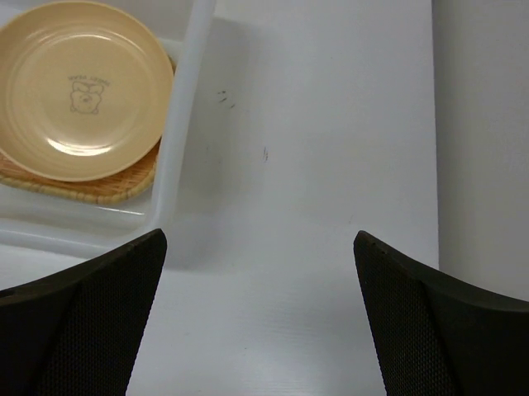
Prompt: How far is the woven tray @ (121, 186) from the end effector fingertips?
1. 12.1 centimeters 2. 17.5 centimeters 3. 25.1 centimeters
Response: 3.

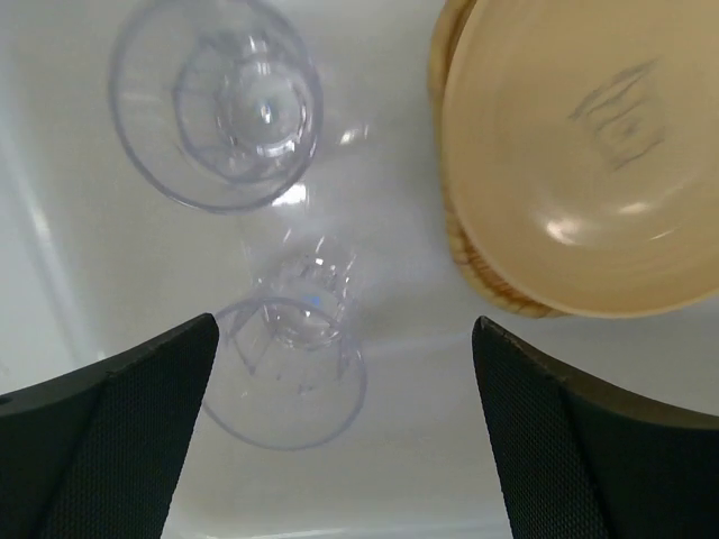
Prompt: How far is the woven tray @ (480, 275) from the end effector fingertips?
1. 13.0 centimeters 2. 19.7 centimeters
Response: 1.

